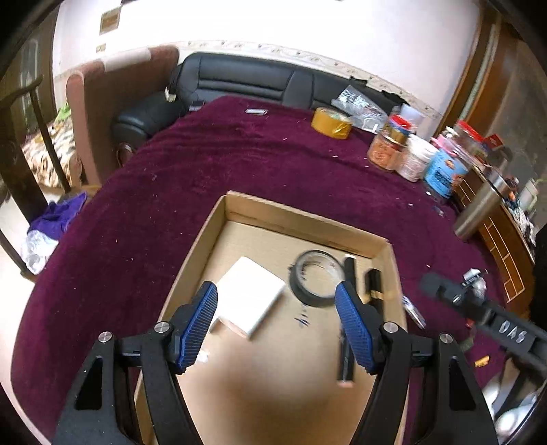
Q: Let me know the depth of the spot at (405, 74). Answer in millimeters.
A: 1059 millimeters
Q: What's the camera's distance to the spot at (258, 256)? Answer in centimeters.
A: 21.7 centimeters
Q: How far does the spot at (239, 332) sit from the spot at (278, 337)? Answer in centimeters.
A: 3.5 centimeters
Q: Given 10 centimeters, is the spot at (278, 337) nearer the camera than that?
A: no
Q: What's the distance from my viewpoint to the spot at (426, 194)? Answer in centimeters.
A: 43.4 centimeters
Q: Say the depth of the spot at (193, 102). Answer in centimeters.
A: 115.9 centimeters
